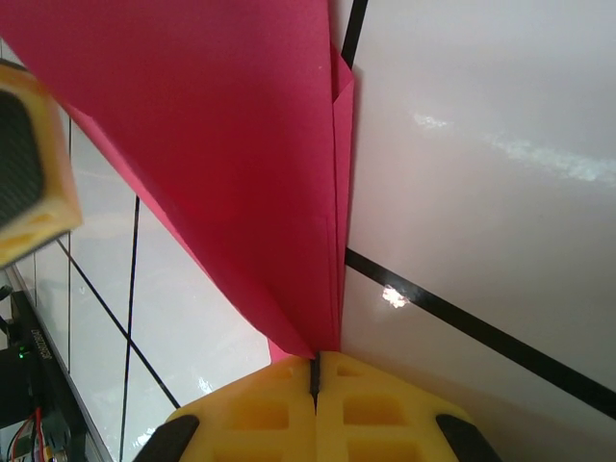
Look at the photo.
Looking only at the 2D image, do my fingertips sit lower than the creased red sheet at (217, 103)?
yes
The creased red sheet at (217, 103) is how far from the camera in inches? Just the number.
3.3
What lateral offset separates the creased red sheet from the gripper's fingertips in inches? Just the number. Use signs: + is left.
0.9
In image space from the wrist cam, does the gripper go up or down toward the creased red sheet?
up
